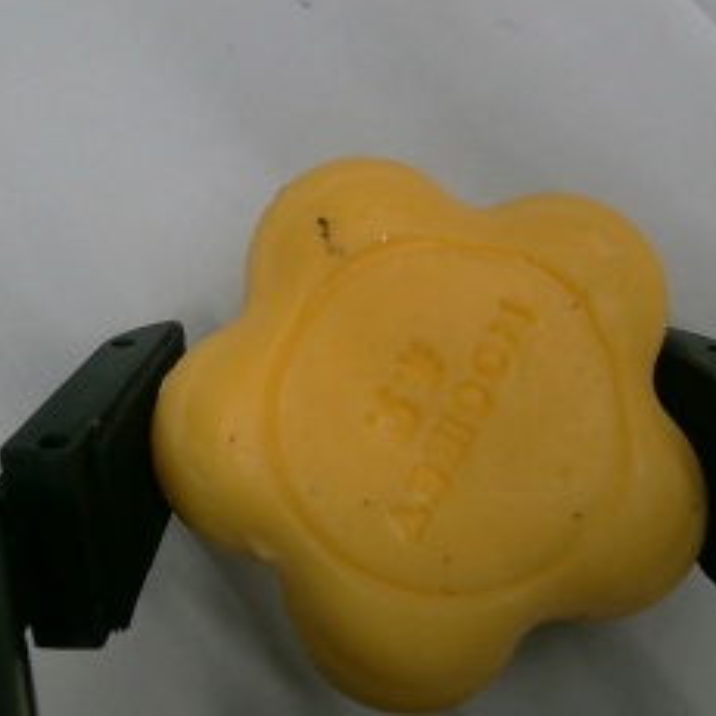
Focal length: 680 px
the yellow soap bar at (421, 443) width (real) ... 54 mm
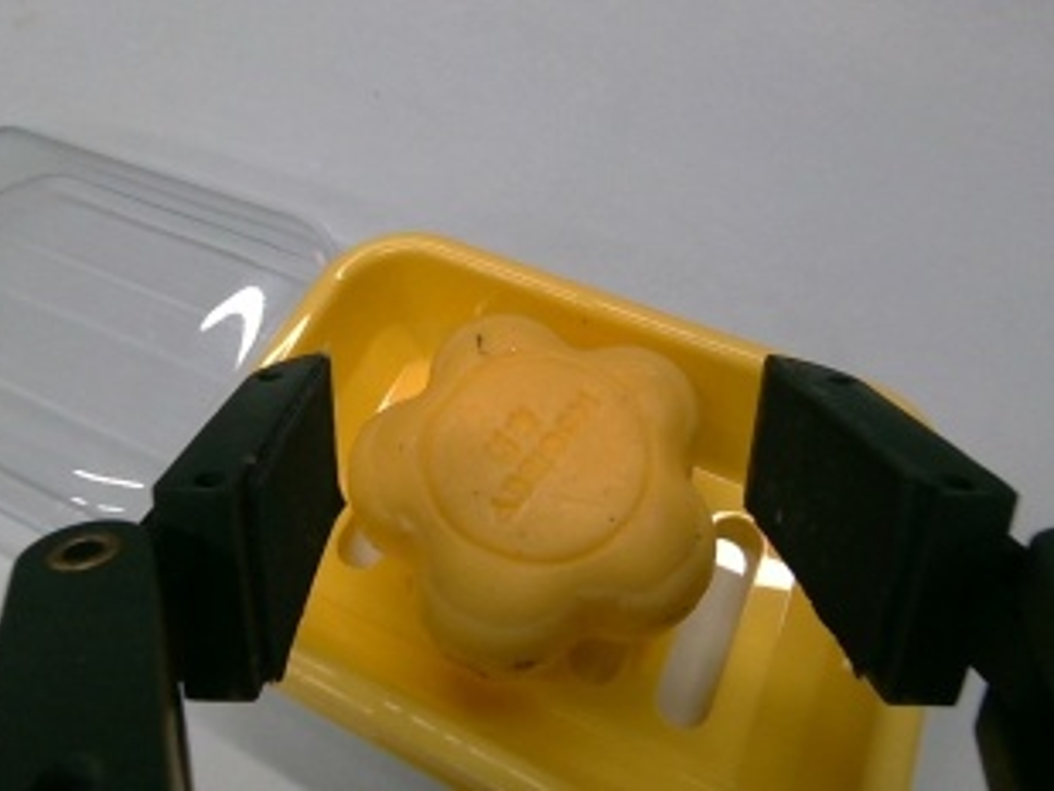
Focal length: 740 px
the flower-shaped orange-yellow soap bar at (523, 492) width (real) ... 57 mm
